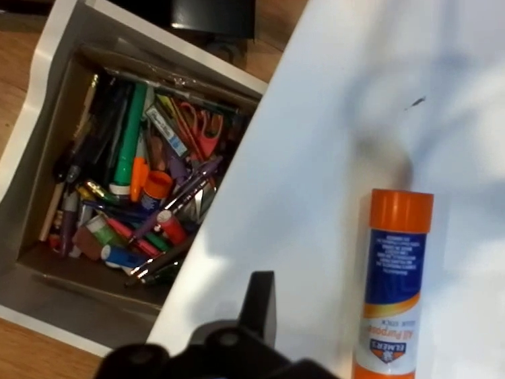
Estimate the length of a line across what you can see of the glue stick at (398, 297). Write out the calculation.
Physical size ≈ 2.3 cm
Endpoints: (365, 294), (418, 300)
Size in pixels = √((418 − 365)² + (300 − 294)²) = 53 px
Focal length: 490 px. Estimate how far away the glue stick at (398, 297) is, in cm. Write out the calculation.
Depth = focal length × physical size ÷ size in pixels = 490 × 2.3 ÷ 53 = 21.3 cm
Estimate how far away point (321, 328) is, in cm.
23.7
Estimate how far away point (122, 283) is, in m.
0.55
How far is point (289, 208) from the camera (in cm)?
22.7
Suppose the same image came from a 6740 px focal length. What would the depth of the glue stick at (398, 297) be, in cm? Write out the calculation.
Depth = focal length × physical size ÷ size in pixels = 6740 × 2.3 ÷ 53 = 292.5 cm
